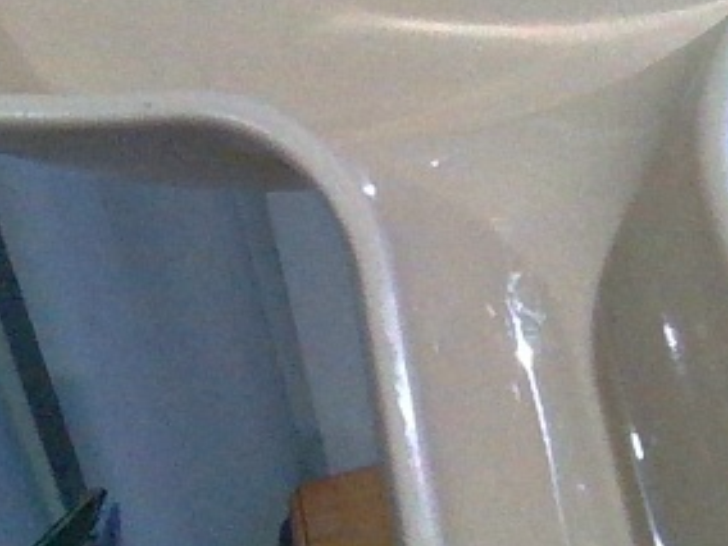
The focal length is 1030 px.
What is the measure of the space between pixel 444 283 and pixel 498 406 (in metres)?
0.01

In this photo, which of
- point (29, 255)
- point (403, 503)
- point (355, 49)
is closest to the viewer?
point (403, 503)

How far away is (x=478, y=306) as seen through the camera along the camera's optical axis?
0.09 meters

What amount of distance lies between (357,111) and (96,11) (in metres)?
0.05

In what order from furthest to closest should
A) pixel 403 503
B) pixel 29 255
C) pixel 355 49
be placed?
pixel 29 255, pixel 355 49, pixel 403 503

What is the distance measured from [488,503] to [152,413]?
647 millimetres

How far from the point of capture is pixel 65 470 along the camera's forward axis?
0.72 m

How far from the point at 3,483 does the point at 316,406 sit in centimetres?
23.7

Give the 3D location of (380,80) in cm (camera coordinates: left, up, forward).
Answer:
(-0.2, 2.9, 15.9)

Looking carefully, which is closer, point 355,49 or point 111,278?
point 355,49

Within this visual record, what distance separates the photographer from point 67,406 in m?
0.68

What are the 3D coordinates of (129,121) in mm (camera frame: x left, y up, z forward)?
(20, 13, 85)

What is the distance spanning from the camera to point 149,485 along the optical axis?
27.80 inches

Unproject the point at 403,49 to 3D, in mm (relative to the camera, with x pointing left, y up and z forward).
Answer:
(-6, 34, 161)

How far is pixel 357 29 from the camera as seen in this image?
16.4 centimetres

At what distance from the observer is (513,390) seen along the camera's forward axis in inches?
3.38

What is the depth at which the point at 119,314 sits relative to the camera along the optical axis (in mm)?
684

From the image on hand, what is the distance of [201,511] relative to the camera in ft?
2.40

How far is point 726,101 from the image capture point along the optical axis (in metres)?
0.08

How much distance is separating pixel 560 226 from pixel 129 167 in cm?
4.3

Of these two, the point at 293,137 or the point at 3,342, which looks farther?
the point at 3,342
